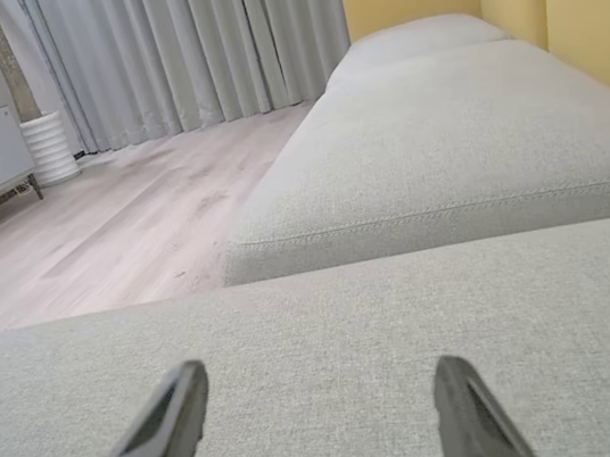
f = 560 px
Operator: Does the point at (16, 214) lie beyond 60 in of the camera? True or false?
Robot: true
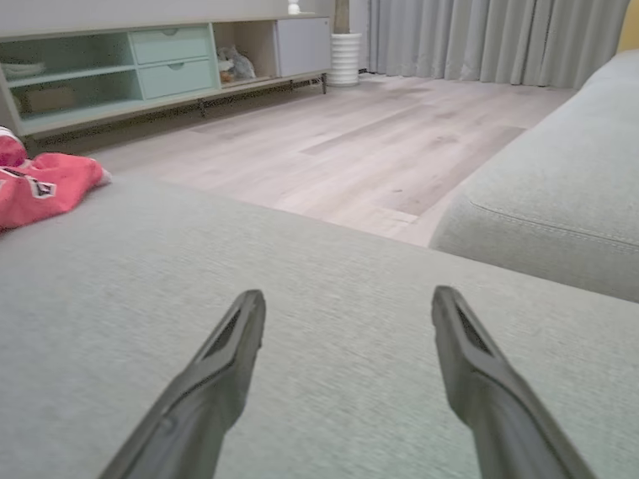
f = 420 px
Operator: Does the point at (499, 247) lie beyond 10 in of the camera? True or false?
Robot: true
